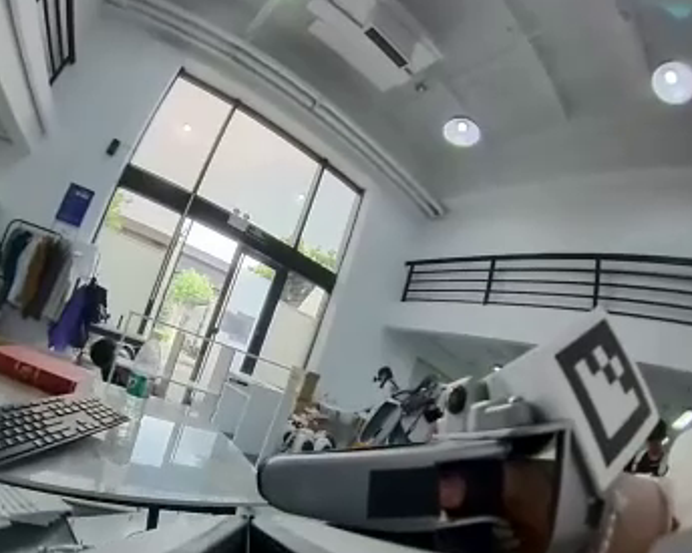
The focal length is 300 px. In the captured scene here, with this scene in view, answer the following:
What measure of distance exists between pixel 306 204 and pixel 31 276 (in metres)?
3.870

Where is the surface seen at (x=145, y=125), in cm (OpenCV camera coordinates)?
(-224.7, -203.2, 321.5)

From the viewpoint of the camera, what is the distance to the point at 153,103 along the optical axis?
3.277m

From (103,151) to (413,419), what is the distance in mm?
4120

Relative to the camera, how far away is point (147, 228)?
3.279m

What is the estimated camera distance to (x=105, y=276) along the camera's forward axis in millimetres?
2843

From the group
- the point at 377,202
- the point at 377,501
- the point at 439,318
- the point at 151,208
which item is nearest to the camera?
the point at 377,501

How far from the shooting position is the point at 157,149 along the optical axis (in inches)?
135.59

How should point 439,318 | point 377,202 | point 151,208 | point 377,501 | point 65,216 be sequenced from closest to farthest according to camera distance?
1. point 377,501
2. point 65,216
3. point 151,208
4. point 439,318
5. point 377,202

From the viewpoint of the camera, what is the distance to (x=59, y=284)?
2.006 meters

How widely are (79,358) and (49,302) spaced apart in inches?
27.02

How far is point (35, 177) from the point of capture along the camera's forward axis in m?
2.226

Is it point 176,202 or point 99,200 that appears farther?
point 176,202

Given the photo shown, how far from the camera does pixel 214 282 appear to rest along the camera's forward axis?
3787 millimetres

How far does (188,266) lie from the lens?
3573mm

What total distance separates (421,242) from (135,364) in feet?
18.904

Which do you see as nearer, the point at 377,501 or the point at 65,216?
the point at 377,501

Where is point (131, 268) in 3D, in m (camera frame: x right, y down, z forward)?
(-2.479, -0.234, 3.072)

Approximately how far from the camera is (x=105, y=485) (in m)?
0.252

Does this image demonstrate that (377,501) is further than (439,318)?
No

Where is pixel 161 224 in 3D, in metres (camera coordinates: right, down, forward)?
(-2.204, -0.774, 3.405)

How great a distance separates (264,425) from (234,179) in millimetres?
3294

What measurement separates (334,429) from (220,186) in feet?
12.320
